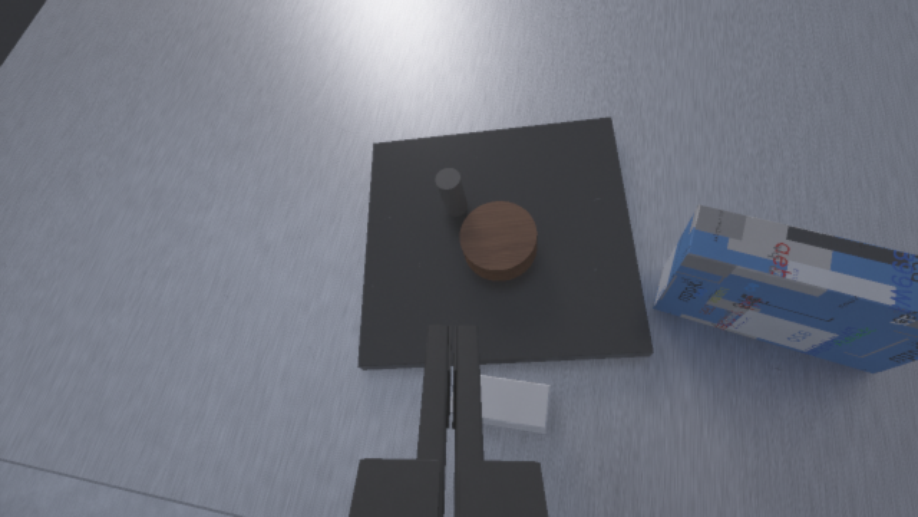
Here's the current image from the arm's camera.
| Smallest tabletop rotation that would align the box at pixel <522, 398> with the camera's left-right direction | 10 degrees |
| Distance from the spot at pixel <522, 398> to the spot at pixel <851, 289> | 17.2 centimeters |
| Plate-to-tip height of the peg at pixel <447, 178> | 3.8 centimeters |
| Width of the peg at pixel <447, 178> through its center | 1.8 centimeters |
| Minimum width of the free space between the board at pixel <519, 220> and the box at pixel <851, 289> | 0.7 centimeters |
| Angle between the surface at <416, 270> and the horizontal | 0 degrees |
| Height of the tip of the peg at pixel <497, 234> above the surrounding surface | 1.9 centimeters |
